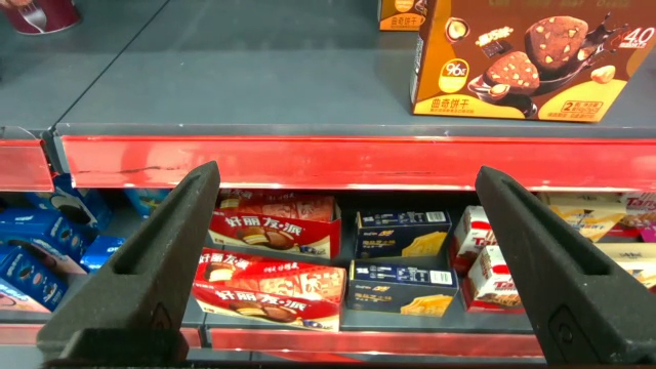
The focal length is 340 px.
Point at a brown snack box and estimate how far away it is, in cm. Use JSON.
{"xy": [523, 59], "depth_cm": 21.9}
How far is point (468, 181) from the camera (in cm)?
25.7
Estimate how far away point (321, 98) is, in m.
0.276
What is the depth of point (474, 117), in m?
0.250
